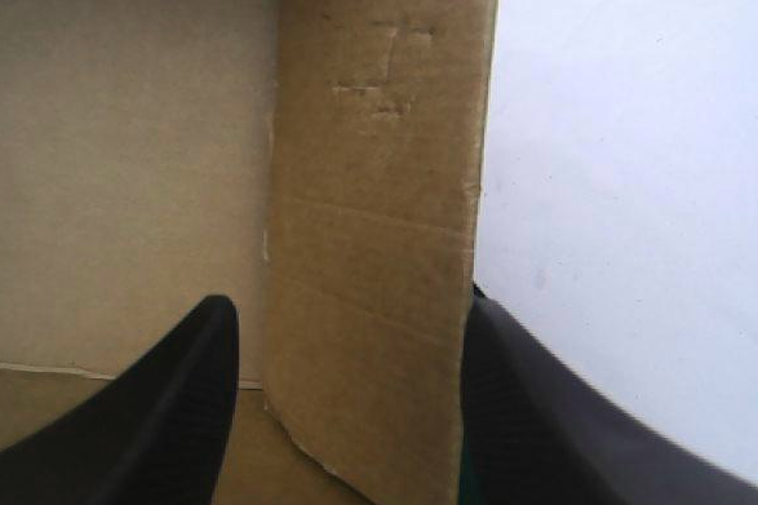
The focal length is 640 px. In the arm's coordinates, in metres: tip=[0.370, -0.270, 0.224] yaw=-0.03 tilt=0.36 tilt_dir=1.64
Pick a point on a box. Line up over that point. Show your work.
Box: pixel (182, 111)
Spot straight below the gripper: (357, 249)
Error right in the image ≈ -0.077 m
Error up in the image ≈ 0.058 m
Image right, in the arm's axes = (cos(yaw), sin(yaw)) = (cos(-0.03), sin(-0.03)) = (1.000, -0.030)
Image up, in the arm's axes = (-sin(yaw), cos(yaw)) = (0.030, 1.000)
Move = error right * image right + error up * image up = -0.077 * (1.000, -0.030) + 0.058 * (0.030, 1.000) = (-0.075, 0.060) m
Target = tip + move = (0.370, -0.270) + (-0.075, 0.060) = (0.295, -0.210) m
Length of the move = sqrt((-0.075)^2 + 0.060^2) = 0.096 m
Lined up before moving (within 0.02 m)? 0.096 >= 0.02, so no
